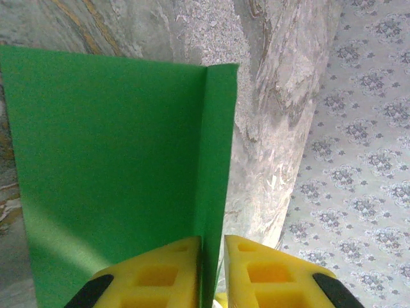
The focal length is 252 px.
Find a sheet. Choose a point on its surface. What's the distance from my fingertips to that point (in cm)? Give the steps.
Where the fingertips would meet: at (211, 249), depth ≈ 9.3 cm
Sheet: at (109, 160), depth ≈ 9.4 cm
Forward = object depth - fingertip depth = 9.4 - 9.3 = 0.1 cm
Right of the fingertips ≈ -3.8 cm
Down from the fingertips ≈ -3.3 cm
Total distance = √(forward² + right² + down²) = √(0.1² + (-3.8)² + (-3.3)²) = 5.0 cm
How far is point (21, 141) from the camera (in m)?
0.069
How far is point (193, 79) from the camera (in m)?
0.123
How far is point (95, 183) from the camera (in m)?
0.092
